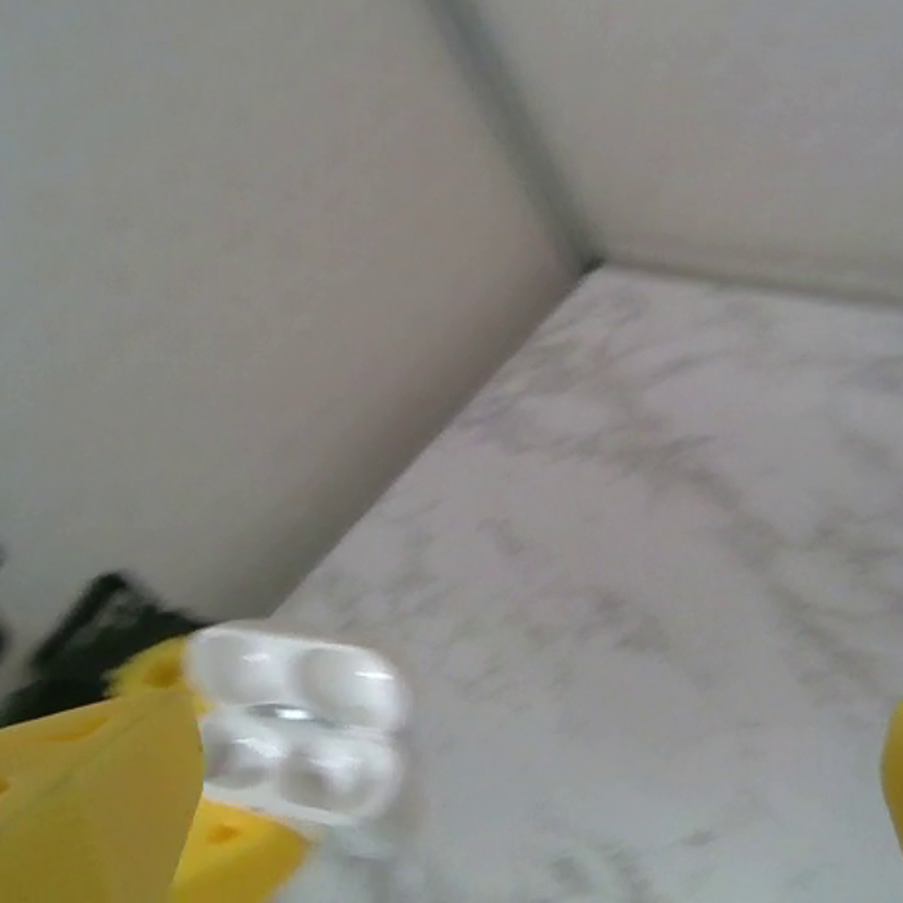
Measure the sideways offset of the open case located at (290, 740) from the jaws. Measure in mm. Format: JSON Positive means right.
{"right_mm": -59}

